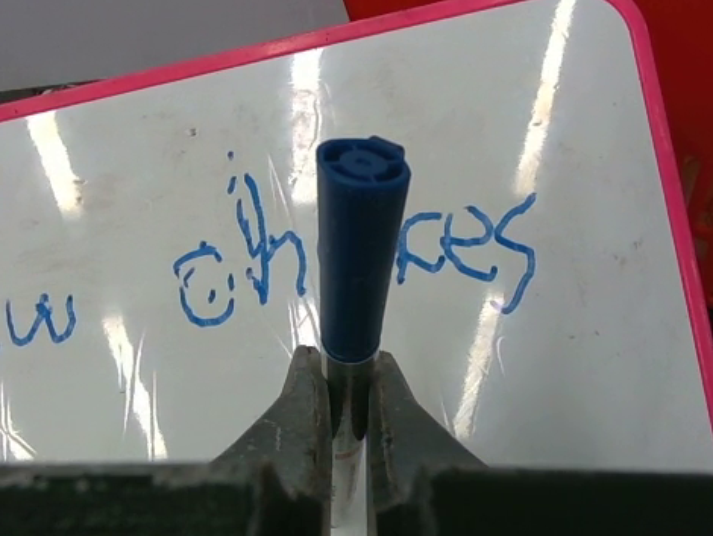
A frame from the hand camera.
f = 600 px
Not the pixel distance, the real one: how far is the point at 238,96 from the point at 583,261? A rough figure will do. ~0.14m.
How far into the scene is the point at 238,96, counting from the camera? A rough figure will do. ~0.22m.
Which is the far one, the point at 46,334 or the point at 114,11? The point at 114,11.
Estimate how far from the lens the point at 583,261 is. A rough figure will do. ~0.20m.
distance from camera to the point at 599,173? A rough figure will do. ~0.21m.
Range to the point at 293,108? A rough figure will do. ~0.22m.
